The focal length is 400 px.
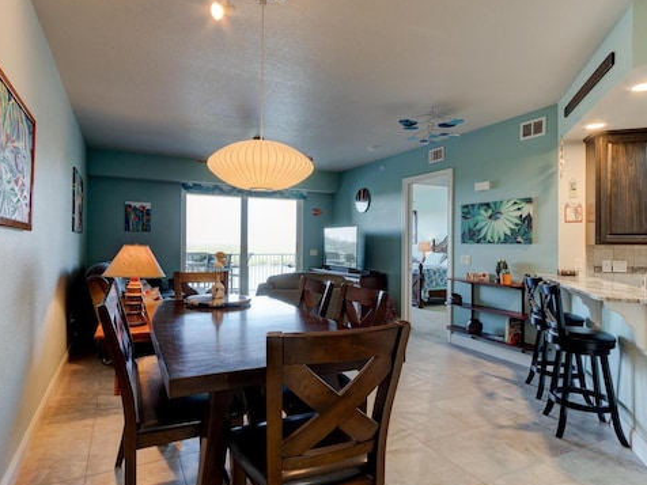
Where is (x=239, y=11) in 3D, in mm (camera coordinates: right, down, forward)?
(-505, -1395, 2390)

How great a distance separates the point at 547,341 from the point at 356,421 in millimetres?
2398

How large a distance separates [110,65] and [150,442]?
2.83 metres

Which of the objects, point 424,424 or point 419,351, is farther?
point 419,351

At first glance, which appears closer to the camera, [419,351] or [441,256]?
[419,351]

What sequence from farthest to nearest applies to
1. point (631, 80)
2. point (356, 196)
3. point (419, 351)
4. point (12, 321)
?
1. point (356, 196)
2. point (419, 351)
3. point (631, 80)
4. point (12, 321)

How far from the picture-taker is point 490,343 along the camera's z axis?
4578 mm

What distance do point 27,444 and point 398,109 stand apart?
4.00 meters

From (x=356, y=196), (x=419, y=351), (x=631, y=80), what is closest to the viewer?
(x=631, y=80)

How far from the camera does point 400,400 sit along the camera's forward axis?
326 cm

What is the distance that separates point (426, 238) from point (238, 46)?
7.62m

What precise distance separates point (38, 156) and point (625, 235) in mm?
4762

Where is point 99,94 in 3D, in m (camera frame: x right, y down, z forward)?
(-2.12, -1.40, 3.76)

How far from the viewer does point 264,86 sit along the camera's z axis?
3.53 metres

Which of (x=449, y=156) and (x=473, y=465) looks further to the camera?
(x=449, y=156)

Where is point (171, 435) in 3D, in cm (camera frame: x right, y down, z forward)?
(-64, 81, 173)

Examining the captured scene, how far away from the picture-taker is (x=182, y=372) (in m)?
1.36

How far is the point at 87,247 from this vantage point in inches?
244

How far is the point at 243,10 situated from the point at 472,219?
11.6 ft

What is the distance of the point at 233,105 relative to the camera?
406cm

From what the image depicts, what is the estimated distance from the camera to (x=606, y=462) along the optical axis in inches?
95.1

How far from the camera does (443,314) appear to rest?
7.35 metres

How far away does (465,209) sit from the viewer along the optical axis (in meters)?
4.97
